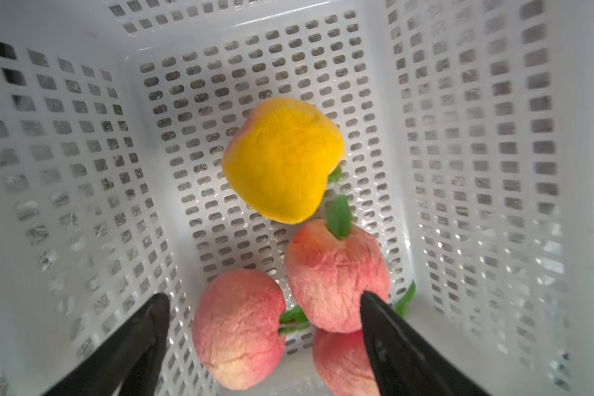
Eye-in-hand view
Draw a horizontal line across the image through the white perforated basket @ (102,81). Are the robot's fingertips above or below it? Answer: Below.
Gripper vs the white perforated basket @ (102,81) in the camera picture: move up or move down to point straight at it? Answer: Up.
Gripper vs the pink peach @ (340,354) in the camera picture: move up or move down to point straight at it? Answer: Down.
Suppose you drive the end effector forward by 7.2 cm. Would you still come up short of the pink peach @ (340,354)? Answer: No.
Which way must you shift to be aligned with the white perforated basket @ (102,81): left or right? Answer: Left.
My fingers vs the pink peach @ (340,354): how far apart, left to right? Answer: Right by 5.1 cm.
